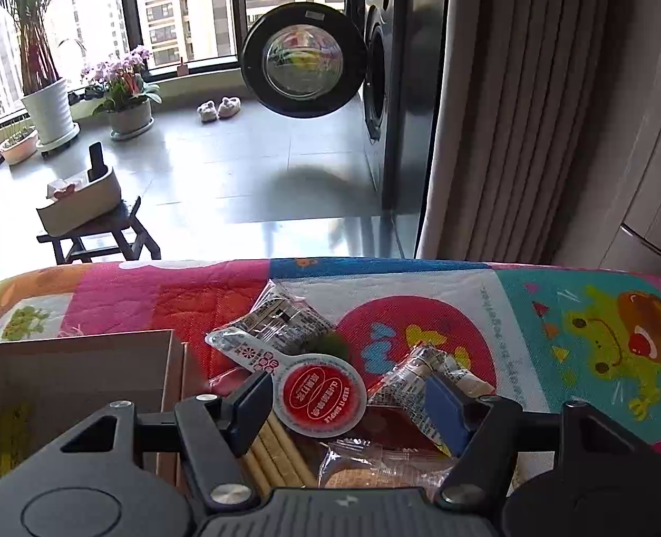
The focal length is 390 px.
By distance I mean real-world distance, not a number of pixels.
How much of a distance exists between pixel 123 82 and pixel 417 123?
1.757m

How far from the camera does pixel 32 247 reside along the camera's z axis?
4.128ft

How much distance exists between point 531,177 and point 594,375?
50.6 centimetres

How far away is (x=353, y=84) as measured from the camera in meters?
1.447

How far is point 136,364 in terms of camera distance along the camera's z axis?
0.215 metres

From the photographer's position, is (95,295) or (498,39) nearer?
(95,295)

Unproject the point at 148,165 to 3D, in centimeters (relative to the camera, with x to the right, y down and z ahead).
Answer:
(-84.8, -48.5, 165.3)

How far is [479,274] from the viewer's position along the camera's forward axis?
12.76 inches

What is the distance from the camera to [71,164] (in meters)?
1.741

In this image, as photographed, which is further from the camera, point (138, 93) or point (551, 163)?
point (138, 93)

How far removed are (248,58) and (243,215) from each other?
655mm

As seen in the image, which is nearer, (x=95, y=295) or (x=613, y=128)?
(x=95, y=295)

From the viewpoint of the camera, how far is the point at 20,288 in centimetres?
34.1

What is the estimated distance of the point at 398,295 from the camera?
1.012ft

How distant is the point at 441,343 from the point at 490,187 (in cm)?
49.6

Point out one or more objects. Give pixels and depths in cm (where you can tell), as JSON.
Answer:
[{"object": "washing machine", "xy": [385, 77]}, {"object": "curtain", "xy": [526, 114], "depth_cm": 57.0}, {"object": "red round-labelled packet", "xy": [319, 396], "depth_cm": 23.5}, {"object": "clear wrapped biscuit", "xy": [369, 472]}, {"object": "mat", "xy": [553, 325], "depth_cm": 28.1}, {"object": "stool", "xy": [99, 241]}]

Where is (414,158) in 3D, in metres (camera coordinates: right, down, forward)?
(0.196, -0.260, 0.893)

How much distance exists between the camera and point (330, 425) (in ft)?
0.721
